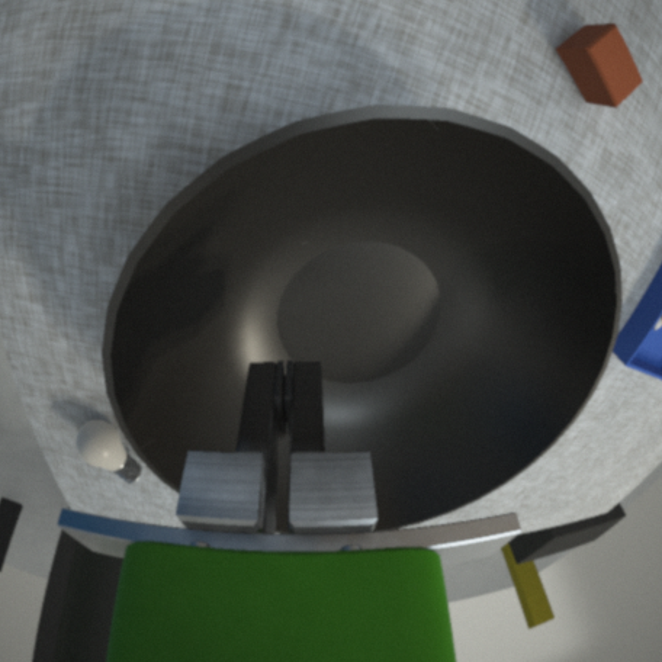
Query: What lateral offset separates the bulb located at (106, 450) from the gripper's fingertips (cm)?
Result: 11.6 cm left
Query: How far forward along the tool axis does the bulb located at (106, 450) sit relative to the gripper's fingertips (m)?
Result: 0.014 m
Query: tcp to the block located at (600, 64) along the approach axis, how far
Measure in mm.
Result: 48 mm
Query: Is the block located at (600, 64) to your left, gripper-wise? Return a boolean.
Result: False
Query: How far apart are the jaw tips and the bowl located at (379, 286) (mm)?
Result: 65 mm
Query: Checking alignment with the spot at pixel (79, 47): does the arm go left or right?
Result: Left
